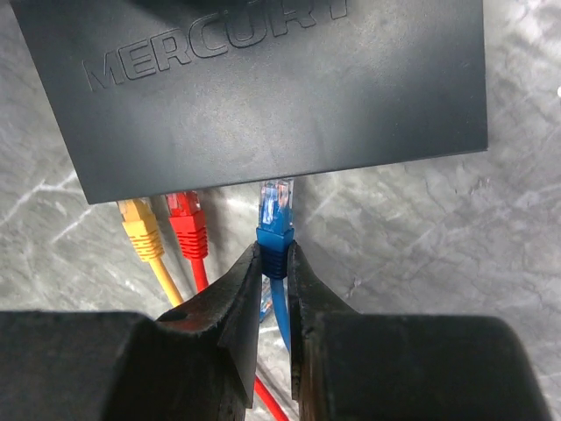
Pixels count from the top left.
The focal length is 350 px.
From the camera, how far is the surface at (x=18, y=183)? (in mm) 203 mm.
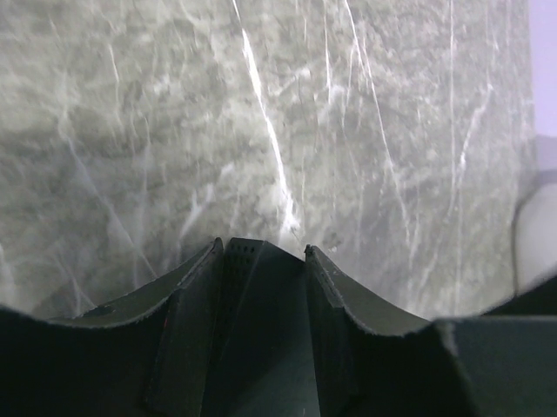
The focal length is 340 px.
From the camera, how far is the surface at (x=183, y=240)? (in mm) 143 mm.
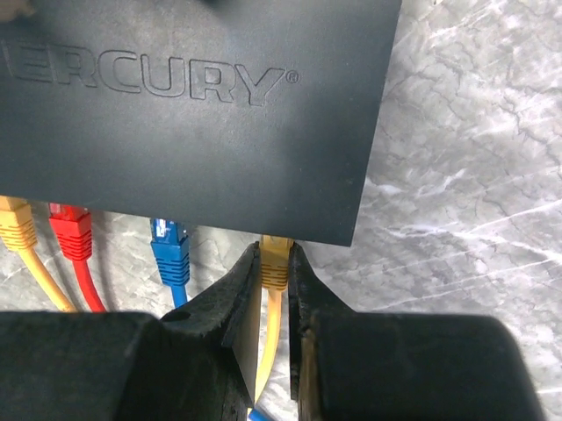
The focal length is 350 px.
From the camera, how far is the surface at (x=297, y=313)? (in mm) 78 mm.
